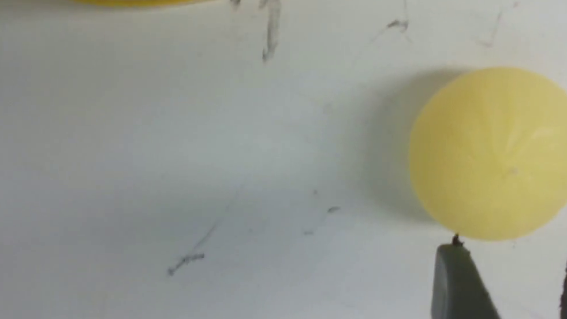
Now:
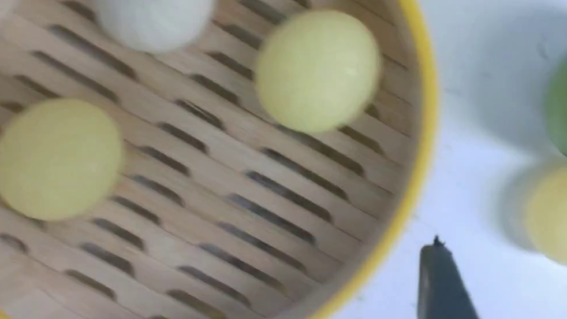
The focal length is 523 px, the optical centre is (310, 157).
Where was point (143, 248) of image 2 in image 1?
out of view
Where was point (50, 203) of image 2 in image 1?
out of view
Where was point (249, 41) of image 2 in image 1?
out of view
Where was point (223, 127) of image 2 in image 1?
out of view
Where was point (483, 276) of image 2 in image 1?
out of view
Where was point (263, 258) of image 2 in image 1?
out of view
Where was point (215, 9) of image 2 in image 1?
out of view
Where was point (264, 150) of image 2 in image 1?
out of view
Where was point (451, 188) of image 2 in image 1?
out of view
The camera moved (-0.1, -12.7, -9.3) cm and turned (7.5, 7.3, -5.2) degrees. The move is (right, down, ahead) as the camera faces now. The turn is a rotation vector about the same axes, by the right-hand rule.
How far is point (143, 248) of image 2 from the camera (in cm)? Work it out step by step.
Match in image 1: out of view, so can't triangulate
Depth ≈ 25.0 cm
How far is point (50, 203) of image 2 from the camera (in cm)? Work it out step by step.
Match in image 1: out of view, so can't triangulate
Depth ≈ 22.4 cm
